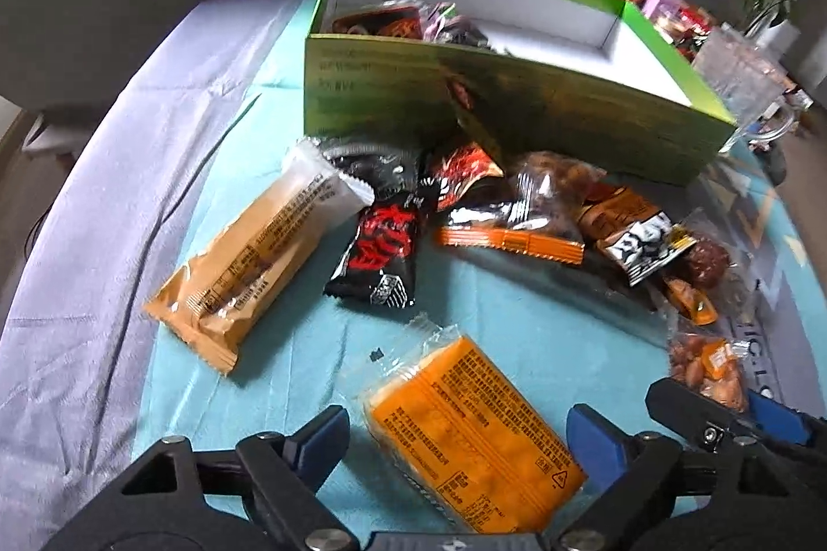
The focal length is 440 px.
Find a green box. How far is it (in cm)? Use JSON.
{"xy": [588, 83], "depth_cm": 20.6}
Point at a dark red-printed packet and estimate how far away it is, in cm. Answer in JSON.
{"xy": [375, 272], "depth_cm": 18.2}
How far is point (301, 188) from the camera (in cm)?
17.7
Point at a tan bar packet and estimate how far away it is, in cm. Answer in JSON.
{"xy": [214, 299], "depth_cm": 15.7}
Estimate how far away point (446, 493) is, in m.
0.12
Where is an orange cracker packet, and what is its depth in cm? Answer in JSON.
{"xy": [446, 414], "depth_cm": 13.1}
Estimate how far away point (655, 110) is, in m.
0.22
